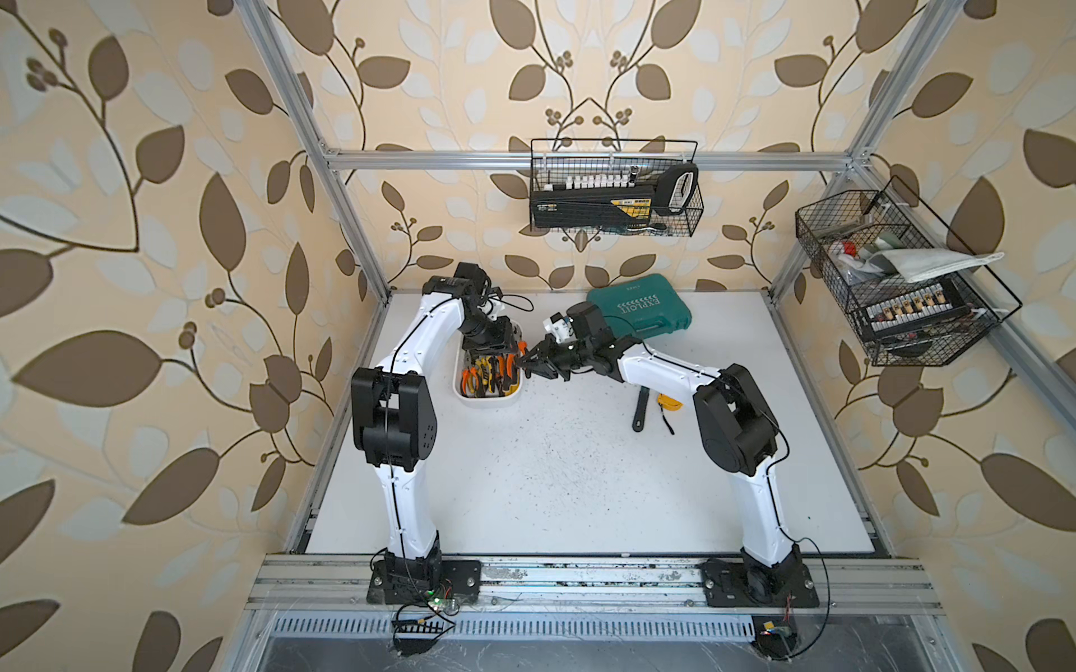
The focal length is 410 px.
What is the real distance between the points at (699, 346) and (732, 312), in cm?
17.4
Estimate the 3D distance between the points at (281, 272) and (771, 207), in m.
1.144
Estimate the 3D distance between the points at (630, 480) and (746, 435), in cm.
38.0
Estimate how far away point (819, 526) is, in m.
0.814
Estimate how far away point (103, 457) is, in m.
0.508
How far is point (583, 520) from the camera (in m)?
0.834
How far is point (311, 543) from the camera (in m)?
0.808
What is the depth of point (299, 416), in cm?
88.6
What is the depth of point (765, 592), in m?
0.656
